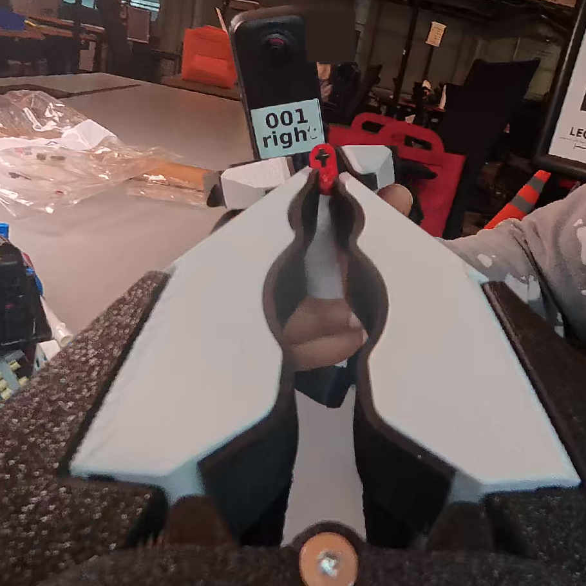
The surface at (15, 56) sits 3702 mm from the camera.
Of the surface at (540, 361) and the surface at (123, 274), the one with the larger depth is the surface at (123, 274).
Between the surface at (15, 56) and the surface at (496, 400), the distance is 4498 mm.
In this image, the depth of the surface at (496, 400) is roughly 74 mm.
